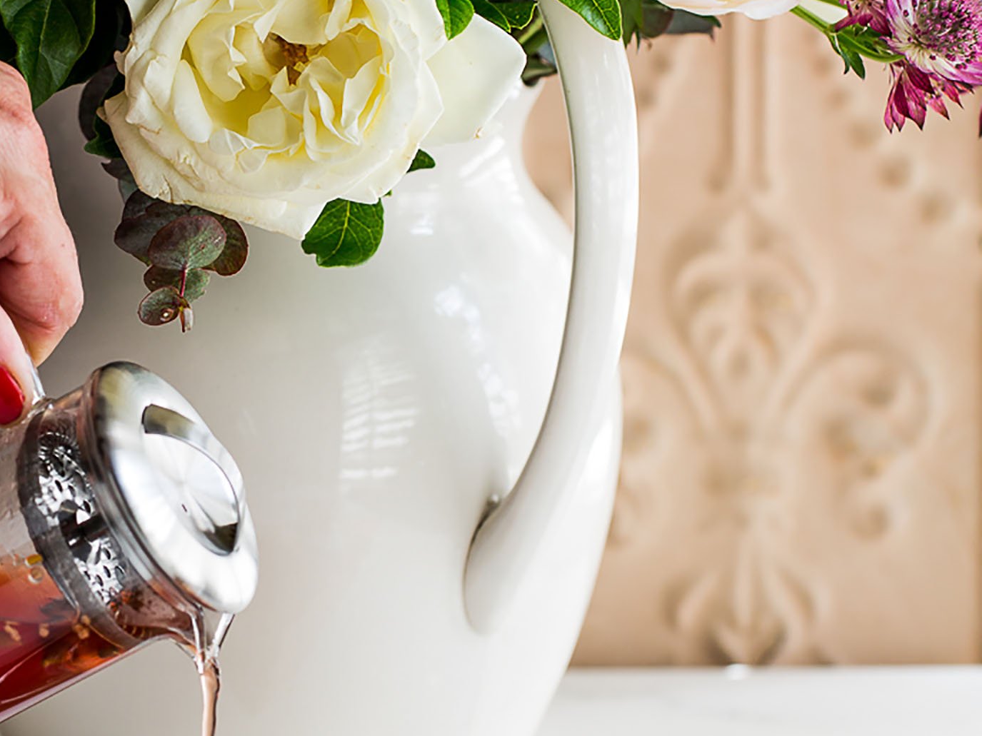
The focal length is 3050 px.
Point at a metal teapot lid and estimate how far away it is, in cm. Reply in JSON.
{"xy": [169, 487], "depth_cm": 80.4}
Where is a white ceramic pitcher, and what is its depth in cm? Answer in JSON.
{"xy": [381, 461], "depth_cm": 93.4}
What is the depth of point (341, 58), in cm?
86.3
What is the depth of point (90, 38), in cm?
90.6
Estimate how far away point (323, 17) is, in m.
0.860
